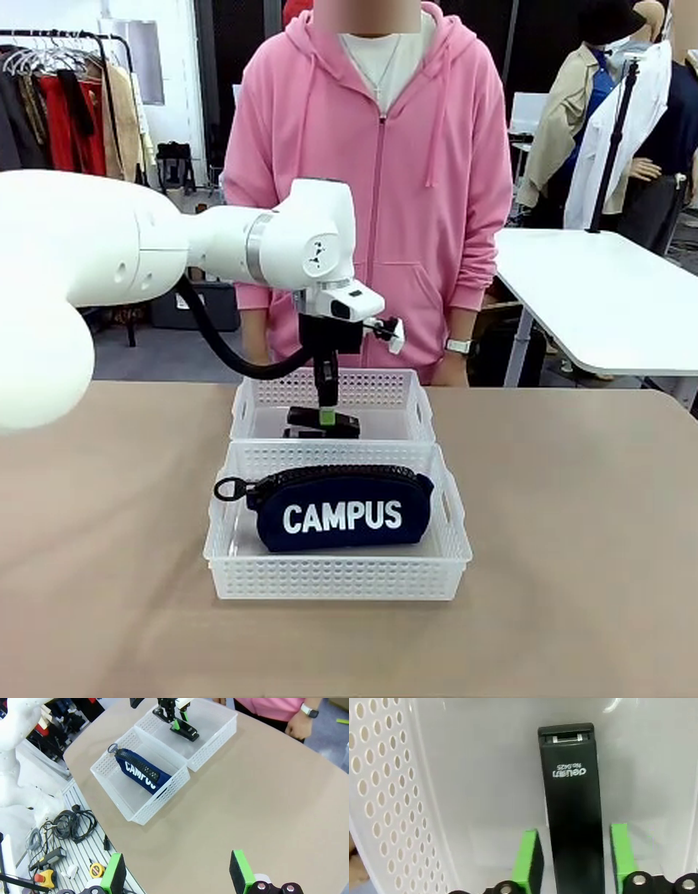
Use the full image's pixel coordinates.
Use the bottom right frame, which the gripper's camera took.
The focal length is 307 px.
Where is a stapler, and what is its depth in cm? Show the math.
Location: (572, 824)
Endpoints: (549, 828), (602, 822)
Apparent size = sqrt((602 - 549)^2 + (828 - 822)^2) = 53 px
True size ≈ 2.8 cm
Depth = focal length * true size / apparent size = 307 * 2.8 / 53 = 16.2 cm
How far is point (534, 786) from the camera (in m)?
0.195
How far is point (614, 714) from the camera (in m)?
0.180
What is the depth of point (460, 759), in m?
0.187
